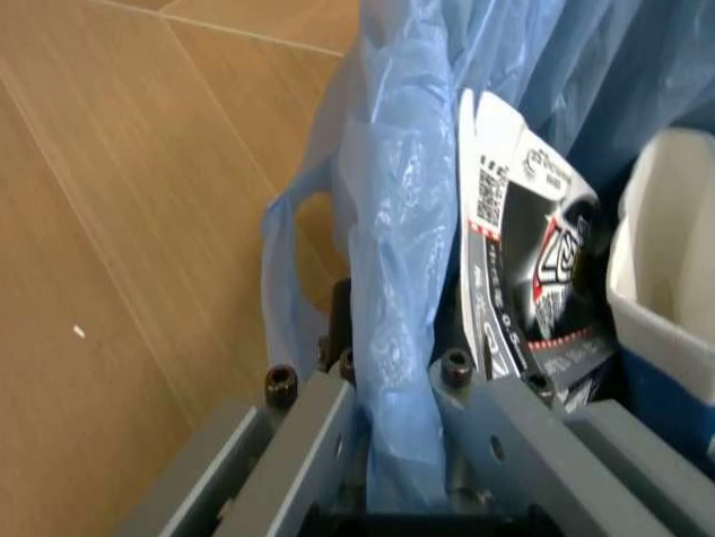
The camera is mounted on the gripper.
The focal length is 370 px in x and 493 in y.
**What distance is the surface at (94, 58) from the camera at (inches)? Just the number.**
13.4

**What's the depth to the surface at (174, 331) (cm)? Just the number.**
28.4

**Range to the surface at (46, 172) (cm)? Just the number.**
30.1

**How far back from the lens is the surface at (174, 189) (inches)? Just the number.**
12.5

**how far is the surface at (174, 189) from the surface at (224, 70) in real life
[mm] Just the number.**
108

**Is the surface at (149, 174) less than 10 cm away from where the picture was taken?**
No

